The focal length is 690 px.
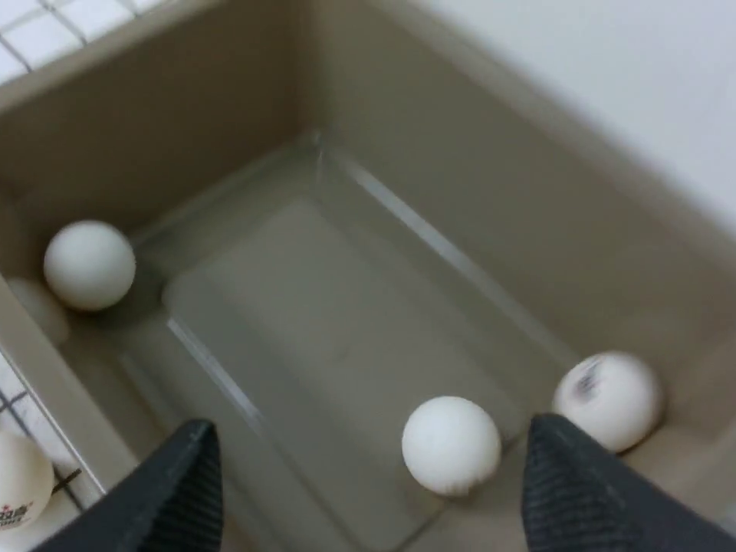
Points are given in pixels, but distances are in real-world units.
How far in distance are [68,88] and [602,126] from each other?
0.22 meters

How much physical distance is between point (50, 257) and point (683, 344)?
279 mm

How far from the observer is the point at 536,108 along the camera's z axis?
11.83 inches

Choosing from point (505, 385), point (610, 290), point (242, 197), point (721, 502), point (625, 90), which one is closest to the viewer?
point (721, 502)

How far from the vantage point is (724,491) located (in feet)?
0.72

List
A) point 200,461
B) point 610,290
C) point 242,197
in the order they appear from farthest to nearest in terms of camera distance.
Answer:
point 242,197, point 610,290, point 200,461

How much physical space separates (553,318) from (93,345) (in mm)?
221

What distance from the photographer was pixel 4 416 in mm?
317

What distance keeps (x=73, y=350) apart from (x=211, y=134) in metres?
0.14

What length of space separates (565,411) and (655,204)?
9.6 centimetres

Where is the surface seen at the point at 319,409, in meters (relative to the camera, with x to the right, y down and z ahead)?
(-0.023, 0.063, 0.325)

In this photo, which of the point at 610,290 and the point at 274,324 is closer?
the point at 610,290

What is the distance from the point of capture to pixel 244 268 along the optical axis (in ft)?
1.20

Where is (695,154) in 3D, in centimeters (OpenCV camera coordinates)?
(12.2, -4.5, 26.4)

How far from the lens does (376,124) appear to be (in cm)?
37.0

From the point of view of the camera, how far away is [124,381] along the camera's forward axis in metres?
0.32

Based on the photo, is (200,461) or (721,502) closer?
(200,461)

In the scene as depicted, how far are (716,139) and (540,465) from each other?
19.3cm

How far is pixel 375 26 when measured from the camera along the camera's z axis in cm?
33.5

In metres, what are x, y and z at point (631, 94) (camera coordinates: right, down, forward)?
(0.101, -0.069, 0.272)

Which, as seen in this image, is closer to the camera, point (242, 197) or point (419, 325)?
point (419, 325)

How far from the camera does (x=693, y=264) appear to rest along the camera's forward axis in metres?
0.27

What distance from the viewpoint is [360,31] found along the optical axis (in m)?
0.34
